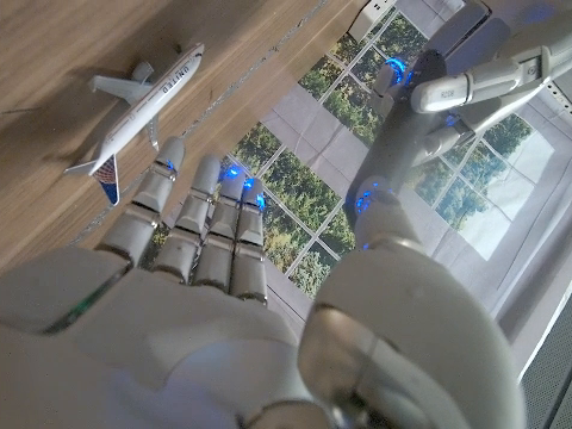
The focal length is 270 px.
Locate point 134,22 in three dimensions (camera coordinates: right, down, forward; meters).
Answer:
(-0.098, -0.114, 0.164)

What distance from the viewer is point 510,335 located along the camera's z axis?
2.391ft

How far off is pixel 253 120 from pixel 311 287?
380 mm

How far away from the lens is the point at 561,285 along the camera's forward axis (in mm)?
778

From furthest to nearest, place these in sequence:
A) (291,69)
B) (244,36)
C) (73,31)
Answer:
(291,69) > (244,36) > (73,31)

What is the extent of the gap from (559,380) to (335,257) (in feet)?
4.046

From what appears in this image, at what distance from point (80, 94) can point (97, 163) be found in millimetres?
50

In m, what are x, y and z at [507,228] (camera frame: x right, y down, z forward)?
(0.570, 0.035, 0.777)

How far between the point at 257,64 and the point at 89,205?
0.285m

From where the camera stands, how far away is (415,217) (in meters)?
0.721

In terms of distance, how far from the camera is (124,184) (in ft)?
0.984

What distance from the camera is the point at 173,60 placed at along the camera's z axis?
0.725ft

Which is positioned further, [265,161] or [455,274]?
[455,274]

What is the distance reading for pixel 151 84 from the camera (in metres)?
0.203

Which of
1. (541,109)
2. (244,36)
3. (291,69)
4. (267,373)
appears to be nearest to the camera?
(267,373)

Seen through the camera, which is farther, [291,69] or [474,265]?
[474,265]

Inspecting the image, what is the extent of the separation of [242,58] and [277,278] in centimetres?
42.1

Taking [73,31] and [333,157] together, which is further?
[333,157]

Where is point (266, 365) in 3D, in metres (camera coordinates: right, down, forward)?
(-0.005, 0.032, 0.060)

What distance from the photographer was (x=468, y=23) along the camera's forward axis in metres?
0.240

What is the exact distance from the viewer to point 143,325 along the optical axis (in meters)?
0.057

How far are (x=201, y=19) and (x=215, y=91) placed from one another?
4.57 inches

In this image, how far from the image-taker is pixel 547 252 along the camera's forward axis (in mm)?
793
